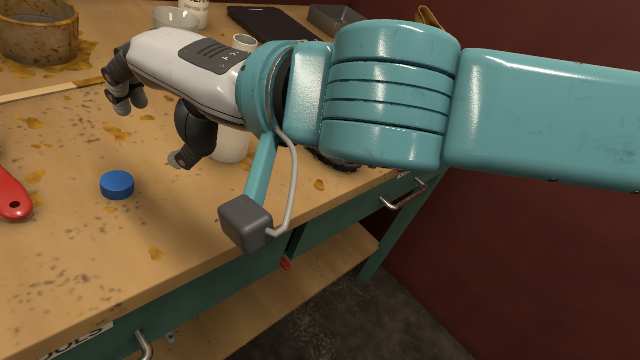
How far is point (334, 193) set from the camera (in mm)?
536

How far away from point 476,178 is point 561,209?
24.2 cm

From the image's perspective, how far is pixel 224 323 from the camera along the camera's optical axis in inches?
37.66

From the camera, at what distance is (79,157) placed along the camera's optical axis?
44.0 cm

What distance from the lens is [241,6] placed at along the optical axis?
0.92 metres

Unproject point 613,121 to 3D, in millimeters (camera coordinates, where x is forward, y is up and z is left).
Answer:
(169, 27, -135)

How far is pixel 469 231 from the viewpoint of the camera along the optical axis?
1234 millimetres

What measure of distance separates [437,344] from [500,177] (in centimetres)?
67.8

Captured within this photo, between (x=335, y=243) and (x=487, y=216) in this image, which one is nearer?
(x=487, y=216)

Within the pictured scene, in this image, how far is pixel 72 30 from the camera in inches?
21.51

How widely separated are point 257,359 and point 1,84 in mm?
963

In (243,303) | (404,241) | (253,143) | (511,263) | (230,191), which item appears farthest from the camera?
(404,241)

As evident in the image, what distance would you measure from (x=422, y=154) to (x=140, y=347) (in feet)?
1.34

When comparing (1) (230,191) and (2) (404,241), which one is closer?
(1) (230,191)

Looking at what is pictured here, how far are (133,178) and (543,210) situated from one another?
1.07m

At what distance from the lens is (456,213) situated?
1248 mm

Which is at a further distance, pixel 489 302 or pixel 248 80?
pixel 489 302

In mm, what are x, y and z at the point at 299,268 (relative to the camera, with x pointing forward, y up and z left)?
(1154, -278, 64)

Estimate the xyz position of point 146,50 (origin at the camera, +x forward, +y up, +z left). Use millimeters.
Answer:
(240, 85, 114)

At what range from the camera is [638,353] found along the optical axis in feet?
3.25

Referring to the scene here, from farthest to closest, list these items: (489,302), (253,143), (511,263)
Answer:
(489,302), (511,263), (253,143)

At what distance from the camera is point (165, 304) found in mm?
433

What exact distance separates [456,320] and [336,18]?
1150 mm
